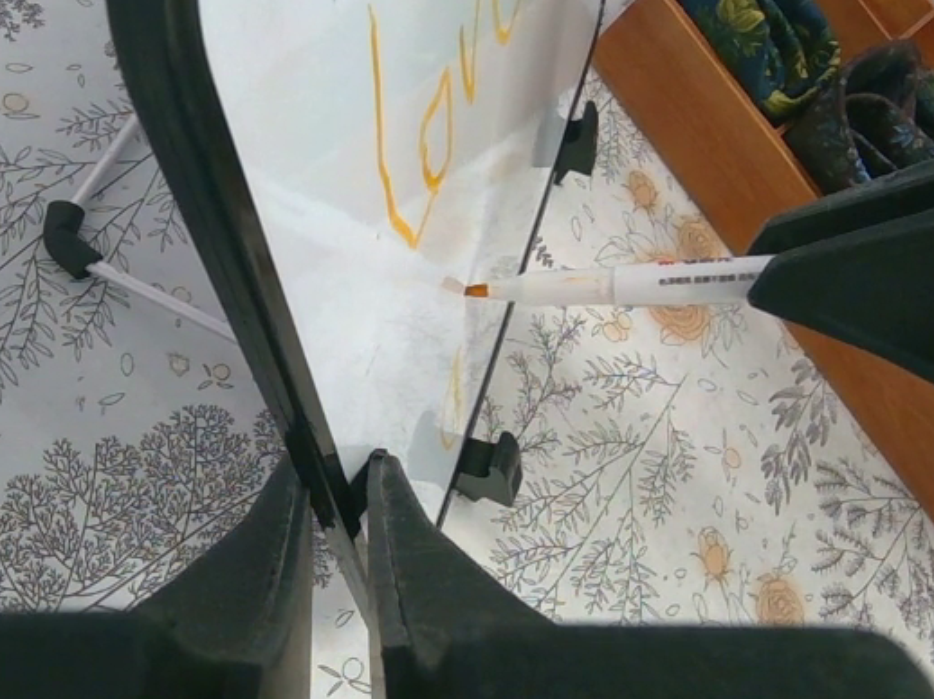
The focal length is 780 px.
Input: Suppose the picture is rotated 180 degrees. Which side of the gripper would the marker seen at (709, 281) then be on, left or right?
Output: left
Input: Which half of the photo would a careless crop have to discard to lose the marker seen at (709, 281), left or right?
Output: right
